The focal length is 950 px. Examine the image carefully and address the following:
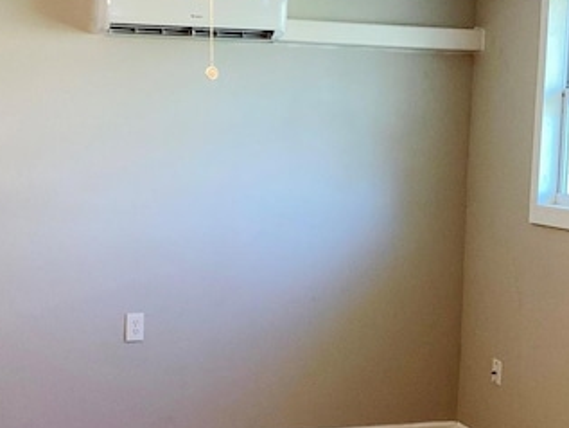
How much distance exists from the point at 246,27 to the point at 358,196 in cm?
92

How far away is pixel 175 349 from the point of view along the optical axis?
3.98 m

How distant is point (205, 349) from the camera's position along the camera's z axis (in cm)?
403

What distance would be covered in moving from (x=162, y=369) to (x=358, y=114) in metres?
1.38

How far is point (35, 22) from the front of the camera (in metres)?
3.62

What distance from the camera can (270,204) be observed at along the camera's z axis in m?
4.06

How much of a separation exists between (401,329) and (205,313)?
3.02 ft

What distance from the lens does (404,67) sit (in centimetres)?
421

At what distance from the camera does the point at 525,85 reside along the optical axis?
3966 mm

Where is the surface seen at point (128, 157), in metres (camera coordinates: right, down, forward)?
(-0.63, -0.23, 3.81)

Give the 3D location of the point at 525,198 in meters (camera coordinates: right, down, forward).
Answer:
(0.98, -0.06, 3.98)

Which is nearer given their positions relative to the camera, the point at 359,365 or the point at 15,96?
the point at 15,96

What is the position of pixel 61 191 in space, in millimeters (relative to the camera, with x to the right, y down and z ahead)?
(-888, -90, 3733)

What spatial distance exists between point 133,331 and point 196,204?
0.59 metres

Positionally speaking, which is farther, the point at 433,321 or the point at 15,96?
the point at 433,321

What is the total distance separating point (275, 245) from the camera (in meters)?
4.08

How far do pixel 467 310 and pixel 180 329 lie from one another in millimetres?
1330

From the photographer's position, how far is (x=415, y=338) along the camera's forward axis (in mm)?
4358

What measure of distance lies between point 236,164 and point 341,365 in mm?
1033

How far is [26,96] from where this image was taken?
3635 millimetres
